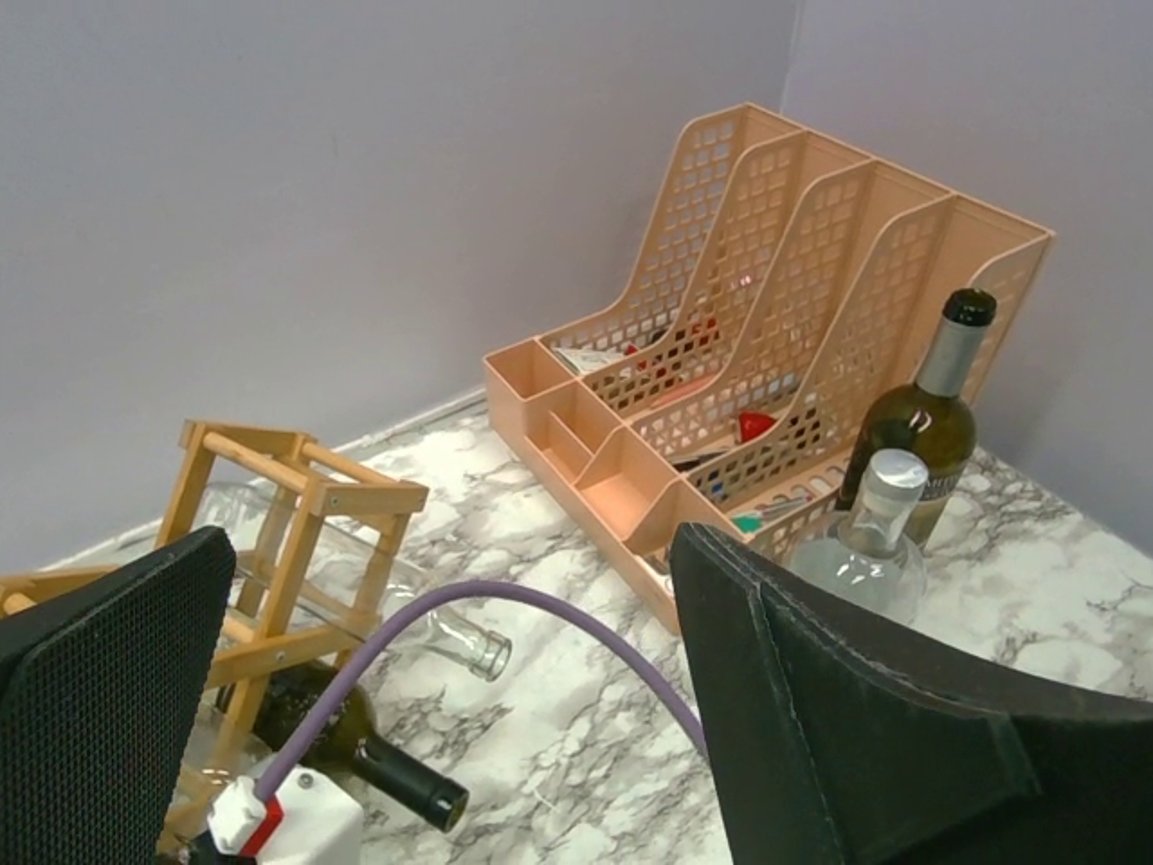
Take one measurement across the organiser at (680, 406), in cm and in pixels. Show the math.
Physical size ≈ 41.8 cm
Edges: (557, 499), (926, 179)
Size in the image = √((926 - 557)² + (499 - 179)²) = 488 px
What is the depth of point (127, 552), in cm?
76.3
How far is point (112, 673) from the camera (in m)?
0.100
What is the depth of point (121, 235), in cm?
61.2
